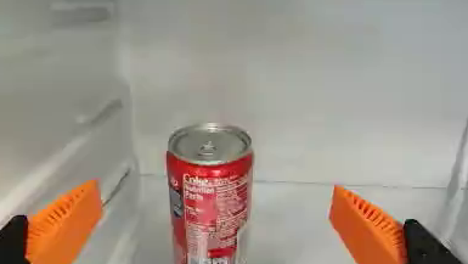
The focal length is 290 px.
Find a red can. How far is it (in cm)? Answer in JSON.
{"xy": [209, 155], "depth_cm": 17.5}
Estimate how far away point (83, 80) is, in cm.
24.0
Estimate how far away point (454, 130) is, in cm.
30.4
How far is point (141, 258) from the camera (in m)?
0.369
